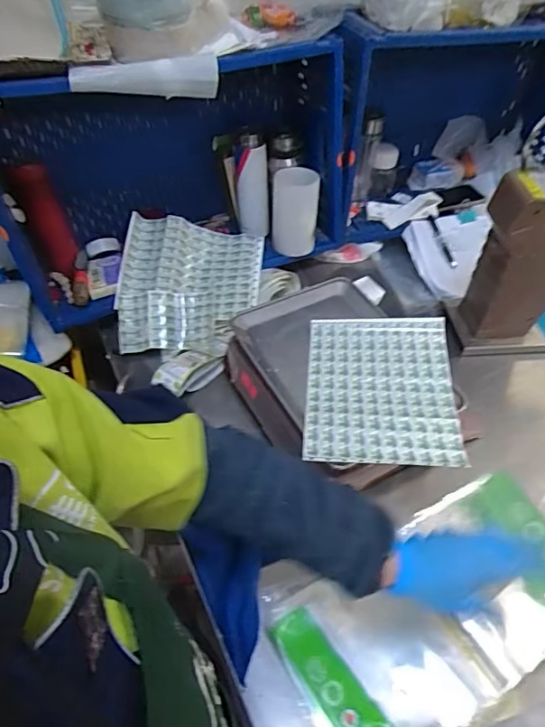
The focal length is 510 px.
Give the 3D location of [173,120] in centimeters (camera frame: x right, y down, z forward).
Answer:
(-18.5, -45.3, 94.8)

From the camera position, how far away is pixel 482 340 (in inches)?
37.02

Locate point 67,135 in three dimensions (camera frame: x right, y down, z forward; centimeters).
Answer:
(-36.6, -40.7, 90.6)

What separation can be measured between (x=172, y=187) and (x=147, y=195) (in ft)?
0.17

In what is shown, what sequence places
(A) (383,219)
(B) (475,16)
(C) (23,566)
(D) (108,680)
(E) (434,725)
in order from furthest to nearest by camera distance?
(A) (383,219)
(B) (475,16)
(E) (434,725)
(D) (108,680)
(C) (23,566)

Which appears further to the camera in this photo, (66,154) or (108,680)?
(66,154)

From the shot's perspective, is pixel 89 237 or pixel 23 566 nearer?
pixel 23 566

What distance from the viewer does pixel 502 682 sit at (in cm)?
58.3

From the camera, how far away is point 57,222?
91.3cm

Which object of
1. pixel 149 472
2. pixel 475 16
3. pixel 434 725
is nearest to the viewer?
pixel 149 472

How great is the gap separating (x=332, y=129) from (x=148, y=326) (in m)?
0.50

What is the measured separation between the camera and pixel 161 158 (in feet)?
3.24

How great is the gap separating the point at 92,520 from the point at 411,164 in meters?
1.21

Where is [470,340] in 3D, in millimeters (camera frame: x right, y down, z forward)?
(366, -44, 940)

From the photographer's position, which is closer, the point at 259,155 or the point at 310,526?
the point at 310,526

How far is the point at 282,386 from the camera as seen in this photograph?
752 millimetres

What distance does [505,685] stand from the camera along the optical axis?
1.903 ft

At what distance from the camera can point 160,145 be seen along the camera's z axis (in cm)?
96.8

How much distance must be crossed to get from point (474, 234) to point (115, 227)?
0.77 meters

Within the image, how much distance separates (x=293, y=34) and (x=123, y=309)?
21.00 inches

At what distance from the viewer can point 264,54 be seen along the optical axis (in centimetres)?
77.0

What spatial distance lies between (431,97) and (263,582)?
1.06 meters

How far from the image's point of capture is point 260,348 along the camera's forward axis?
808mm
